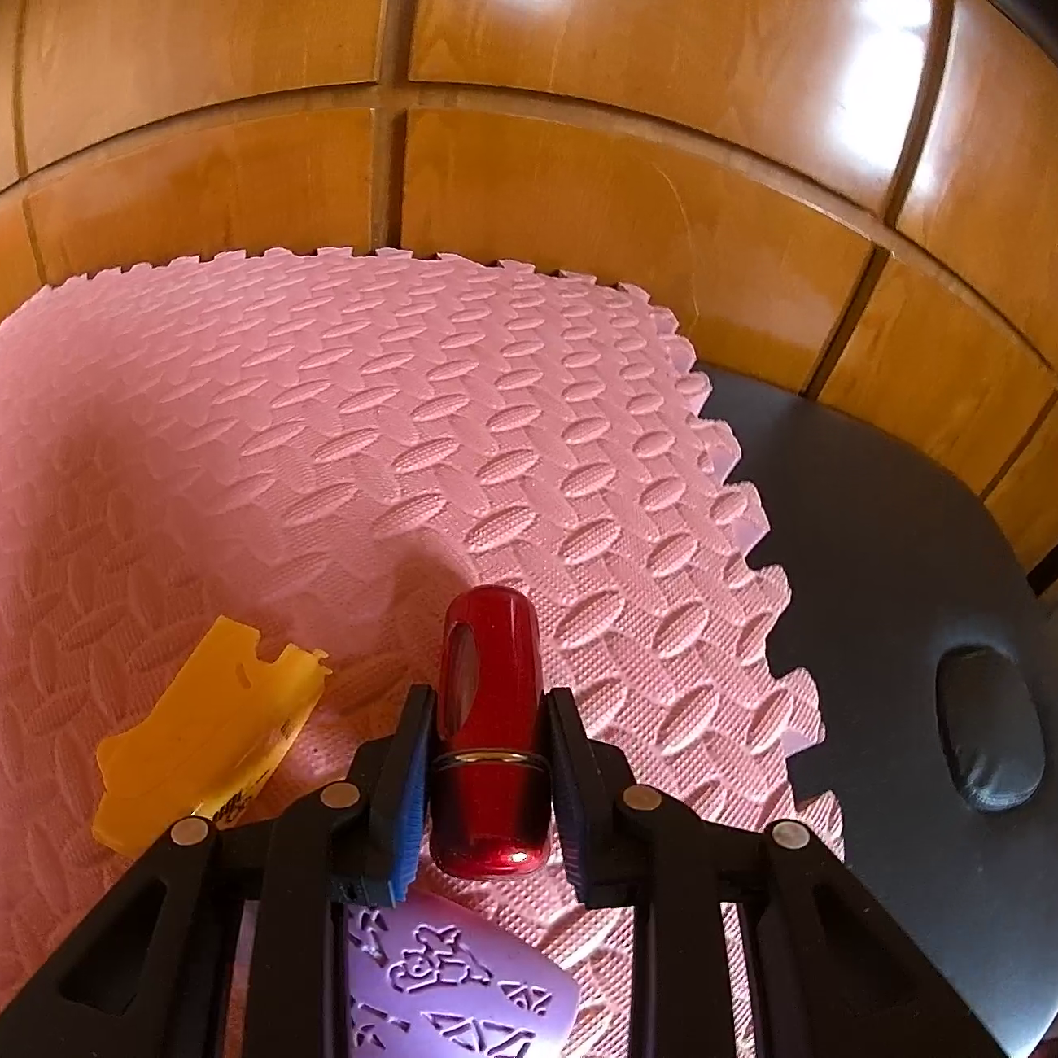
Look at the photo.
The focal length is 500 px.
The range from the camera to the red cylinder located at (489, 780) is 9.5 cm.
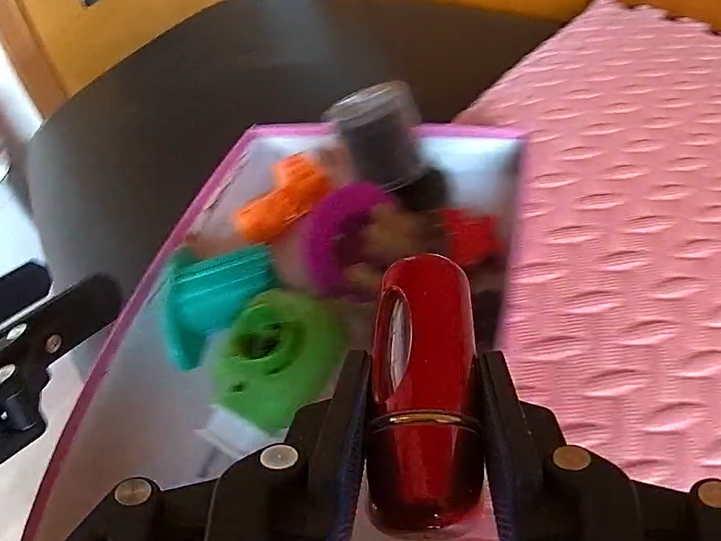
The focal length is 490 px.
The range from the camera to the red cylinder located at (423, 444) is 9.5 cm.
